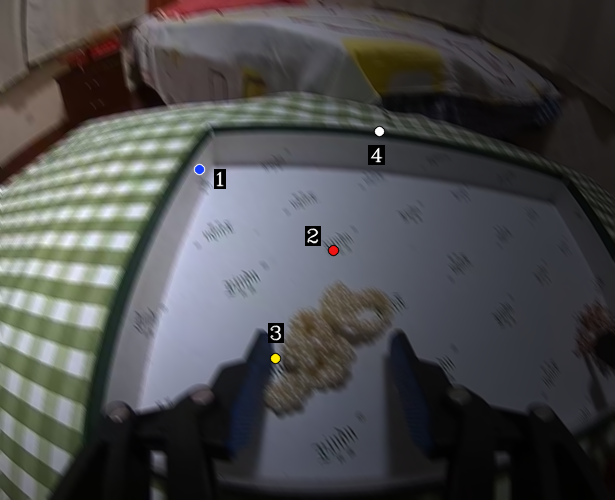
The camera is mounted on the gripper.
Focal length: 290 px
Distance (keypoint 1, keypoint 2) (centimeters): 10.7
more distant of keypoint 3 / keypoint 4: keypoint 4
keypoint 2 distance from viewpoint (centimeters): 16.7
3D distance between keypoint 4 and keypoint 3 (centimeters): 17.1
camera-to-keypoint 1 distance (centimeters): 18.7
